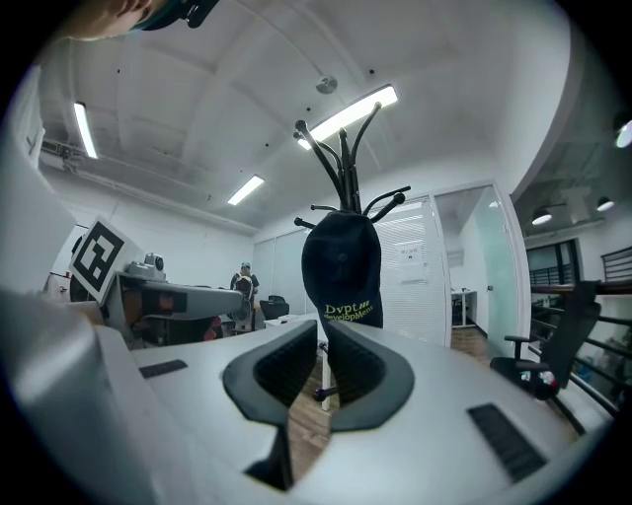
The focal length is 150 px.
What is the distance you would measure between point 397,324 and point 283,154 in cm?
338.9

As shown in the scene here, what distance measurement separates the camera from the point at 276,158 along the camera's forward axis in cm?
266.9

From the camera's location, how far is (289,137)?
2.256 meters

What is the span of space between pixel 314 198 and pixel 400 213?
1.830 metres

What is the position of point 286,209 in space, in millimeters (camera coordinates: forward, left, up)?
(3647, 808, 1005)

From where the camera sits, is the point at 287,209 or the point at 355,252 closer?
the point at 355,252

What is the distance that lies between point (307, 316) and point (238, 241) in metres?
3.111

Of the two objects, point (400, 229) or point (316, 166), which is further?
point (316, 166)

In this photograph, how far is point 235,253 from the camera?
3.869 m

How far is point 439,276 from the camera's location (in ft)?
4.822

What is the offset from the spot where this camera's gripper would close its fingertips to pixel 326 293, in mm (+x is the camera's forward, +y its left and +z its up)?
(141, -20, -22)

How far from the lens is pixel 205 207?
3211mm

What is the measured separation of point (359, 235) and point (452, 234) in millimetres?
2208

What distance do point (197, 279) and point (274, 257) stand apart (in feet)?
6.660

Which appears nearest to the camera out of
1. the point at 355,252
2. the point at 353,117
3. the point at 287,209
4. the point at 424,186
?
the point at 355,252

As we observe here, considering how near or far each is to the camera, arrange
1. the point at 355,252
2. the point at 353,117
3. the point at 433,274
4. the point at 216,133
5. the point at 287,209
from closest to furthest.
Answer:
the point at 355,252 → the point at 353,117 → the point at 433,274 → the point at 216,133 → the point at 287,209

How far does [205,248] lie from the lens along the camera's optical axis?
3299 mm

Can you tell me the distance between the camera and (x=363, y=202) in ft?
7.605

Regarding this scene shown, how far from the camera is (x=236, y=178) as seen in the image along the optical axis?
123.88 inches

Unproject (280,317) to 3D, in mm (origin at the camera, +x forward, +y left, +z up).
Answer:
(1866, 509, -911)

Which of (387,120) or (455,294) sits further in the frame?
(455,294)

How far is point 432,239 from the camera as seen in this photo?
1.600 metres

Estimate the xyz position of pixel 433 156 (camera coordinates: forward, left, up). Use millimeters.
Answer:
(1698, -1712, 1400)

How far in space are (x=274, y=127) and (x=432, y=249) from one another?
303.0 cm

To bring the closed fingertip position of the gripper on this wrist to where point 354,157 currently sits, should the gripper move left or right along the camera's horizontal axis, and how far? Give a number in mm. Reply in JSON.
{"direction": "right", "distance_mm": 107}

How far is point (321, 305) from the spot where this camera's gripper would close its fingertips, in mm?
151

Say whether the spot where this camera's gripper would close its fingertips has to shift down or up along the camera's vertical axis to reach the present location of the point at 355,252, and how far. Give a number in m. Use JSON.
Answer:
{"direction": "up", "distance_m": 0.047}
